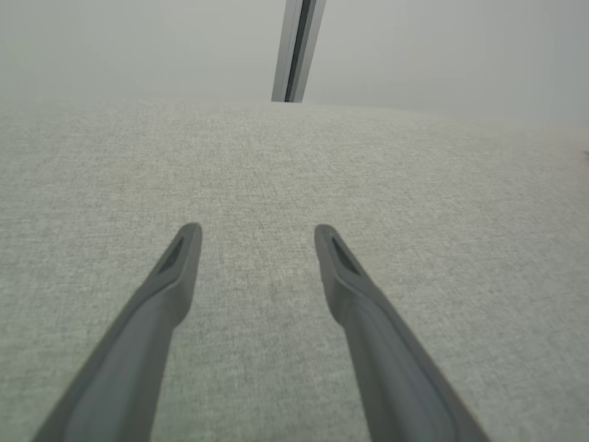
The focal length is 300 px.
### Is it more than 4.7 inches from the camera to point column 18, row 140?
yes

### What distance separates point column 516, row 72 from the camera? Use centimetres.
~72.9 centimetres

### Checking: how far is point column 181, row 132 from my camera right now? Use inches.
~8.7 inches

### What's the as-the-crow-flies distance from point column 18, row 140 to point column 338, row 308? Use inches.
~9.3 inches

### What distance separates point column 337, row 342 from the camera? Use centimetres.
~12.1 centimetres

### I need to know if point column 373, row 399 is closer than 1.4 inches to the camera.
no

